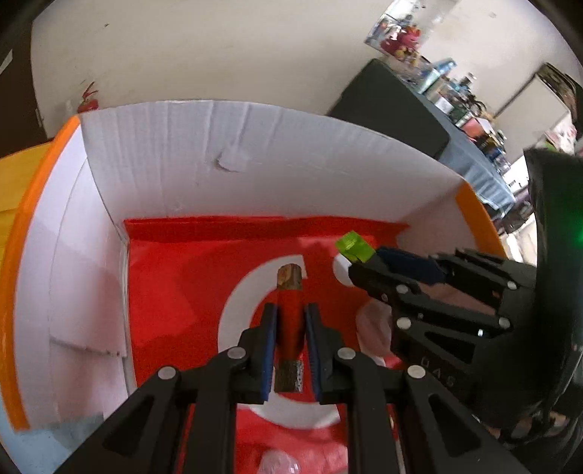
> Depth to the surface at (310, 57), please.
84.8 centimetres
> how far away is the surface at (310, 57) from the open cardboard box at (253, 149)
110.0 centimetres
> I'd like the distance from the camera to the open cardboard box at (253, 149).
11.4 centimetres
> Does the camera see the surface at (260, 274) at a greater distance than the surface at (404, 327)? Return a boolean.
true
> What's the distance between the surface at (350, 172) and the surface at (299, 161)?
3.9 centimetres
